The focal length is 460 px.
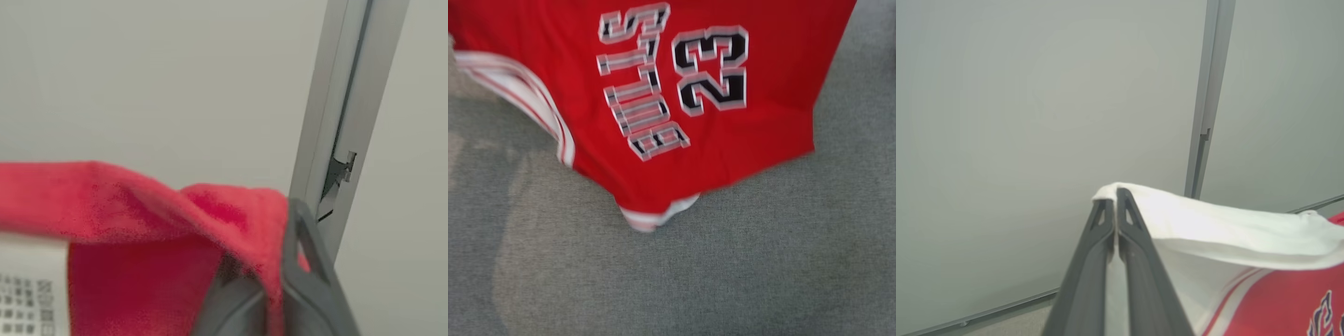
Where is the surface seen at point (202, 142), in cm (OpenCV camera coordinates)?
(-2.3, -2.8, 51.6)

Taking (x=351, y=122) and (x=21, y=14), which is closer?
(x=351, y=122)

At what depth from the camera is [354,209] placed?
48.2cm

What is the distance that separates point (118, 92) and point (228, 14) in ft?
0.522

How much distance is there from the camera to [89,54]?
21.07 inches

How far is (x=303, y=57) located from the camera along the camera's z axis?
1.464 feet

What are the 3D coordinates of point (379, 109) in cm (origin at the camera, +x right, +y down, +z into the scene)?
(15.3, -5.8, 44.2)

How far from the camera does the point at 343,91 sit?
0.444 m

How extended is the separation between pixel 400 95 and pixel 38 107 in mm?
425

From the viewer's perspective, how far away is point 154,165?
546 millimetres

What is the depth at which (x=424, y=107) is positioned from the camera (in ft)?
1.389

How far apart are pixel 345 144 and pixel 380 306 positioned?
0.628 ft

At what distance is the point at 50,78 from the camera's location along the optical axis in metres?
0.565

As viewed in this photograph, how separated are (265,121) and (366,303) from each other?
0.775 feet

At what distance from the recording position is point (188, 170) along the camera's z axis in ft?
1.751

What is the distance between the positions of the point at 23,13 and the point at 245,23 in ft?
0.880

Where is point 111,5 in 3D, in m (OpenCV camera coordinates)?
(-0.120, -0.174, 0.507)

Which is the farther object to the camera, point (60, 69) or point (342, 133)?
point (60, 69)

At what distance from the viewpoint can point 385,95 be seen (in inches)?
17.14

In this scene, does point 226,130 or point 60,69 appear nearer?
point 226,130

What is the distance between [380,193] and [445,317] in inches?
6.09
